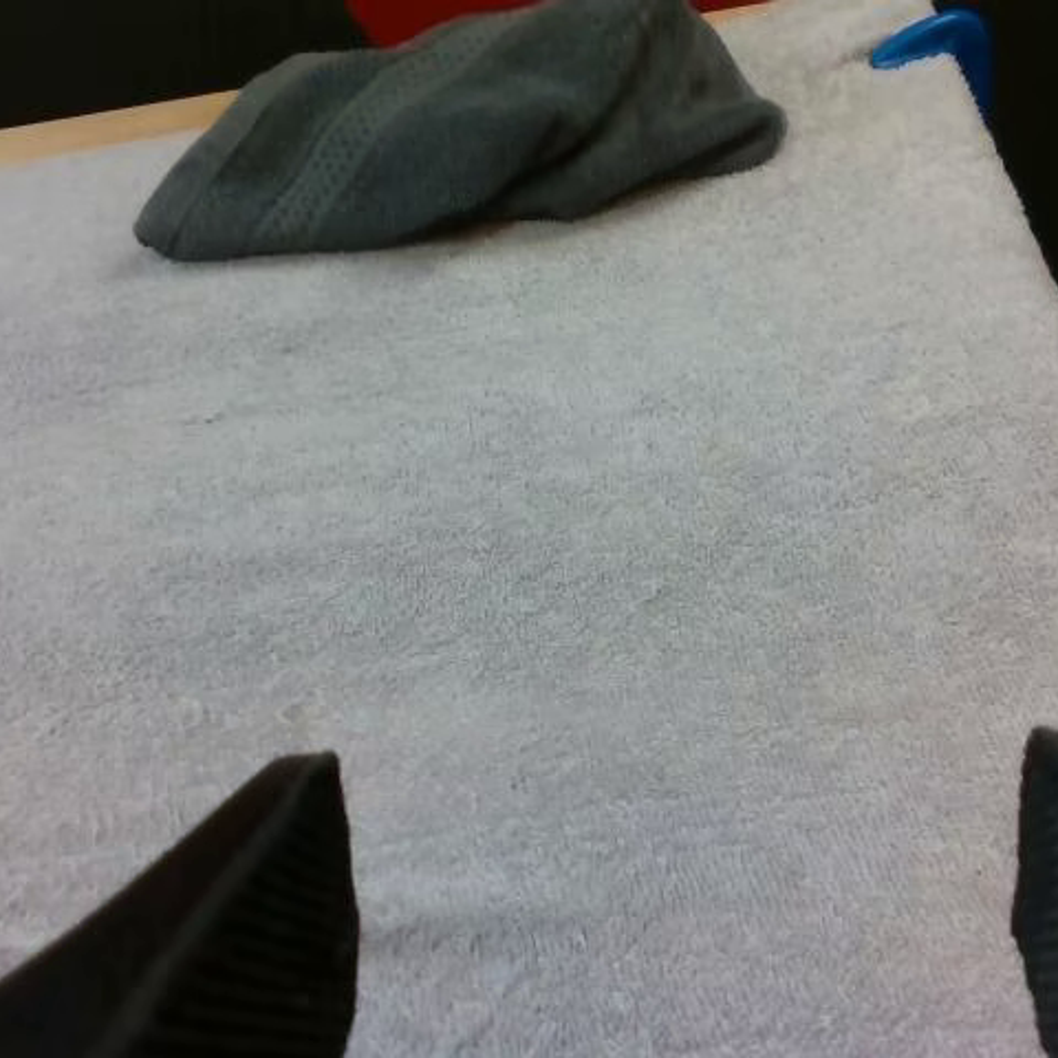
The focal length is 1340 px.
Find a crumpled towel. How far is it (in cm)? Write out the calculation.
Position in the image: (463, 115)
Edge pixels: (152, 192), (742, 74)
Size in pixels = √((742 − 152)² + (192 − 74)²) = 602 px
Actual size ≈ 26.4 cm
Depth = focal length × actual size ÷ size in pixels = 1340 × 26.4 ÷ 602 = 58.8 cm
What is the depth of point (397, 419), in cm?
50.2
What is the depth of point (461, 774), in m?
0.389
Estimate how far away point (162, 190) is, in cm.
58.8
